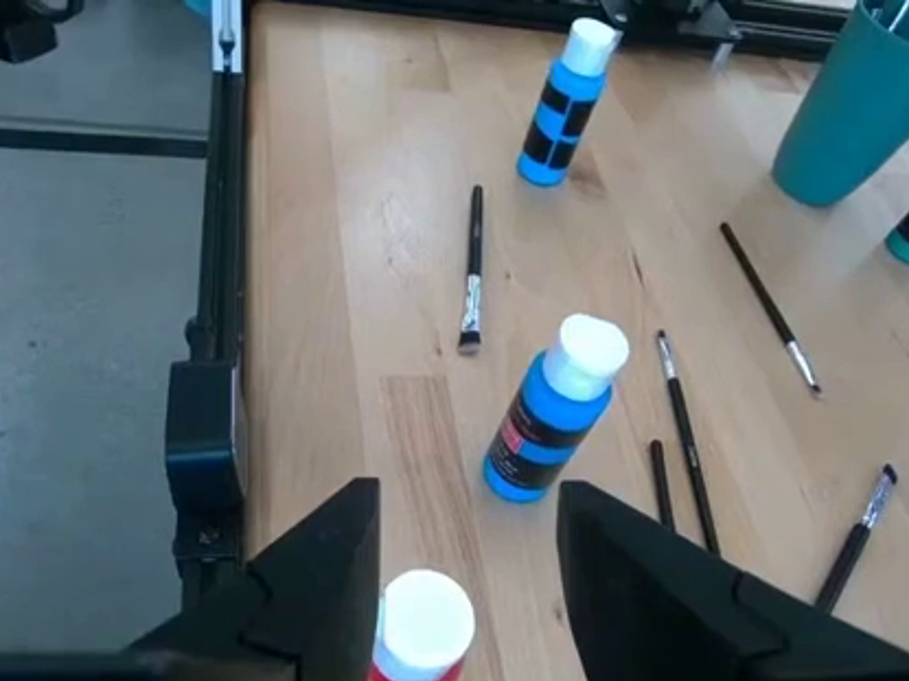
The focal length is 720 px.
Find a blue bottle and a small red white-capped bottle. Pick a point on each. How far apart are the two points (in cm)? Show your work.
Blue bottle: pixel (557, 408), depth: about 27.5 cm
Small red white-capped bottle: pixel (426, 625), depth: about 18.7 cm
Offset across the image: about 7.6 cm
Depth offset = 27.5 - 18.7 = 8.8 cm
Straight-line distance = sqrt(offset across the image^2 + depth offset^2) = sqrt(7.6^2 + 8.8^2) = 11.6 cm
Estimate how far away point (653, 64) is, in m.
0.604
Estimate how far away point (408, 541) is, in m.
0.310
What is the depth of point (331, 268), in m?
0.399
